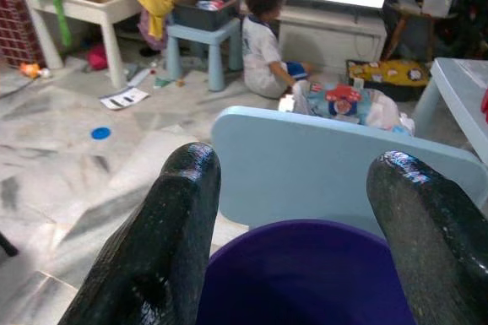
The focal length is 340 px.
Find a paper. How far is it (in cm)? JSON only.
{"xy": [127, 97], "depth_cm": 153.5}
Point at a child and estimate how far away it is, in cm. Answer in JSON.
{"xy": [268, 76], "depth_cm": 154.5}
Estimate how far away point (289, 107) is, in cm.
105.0
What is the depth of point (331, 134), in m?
0.433
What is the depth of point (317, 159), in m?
0.452
